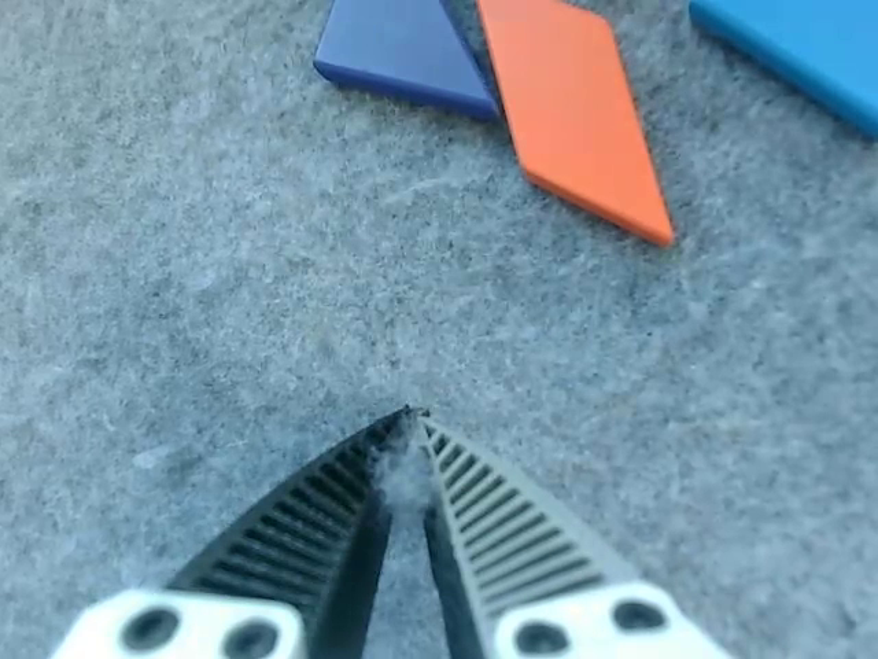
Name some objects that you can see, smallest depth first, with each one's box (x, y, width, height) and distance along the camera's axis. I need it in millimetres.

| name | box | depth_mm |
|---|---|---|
| orange parallelogram tile | [477, 0, 197, 246] | 128 |
| dark blue tile | [314, 0, 185, 119] | 138 |

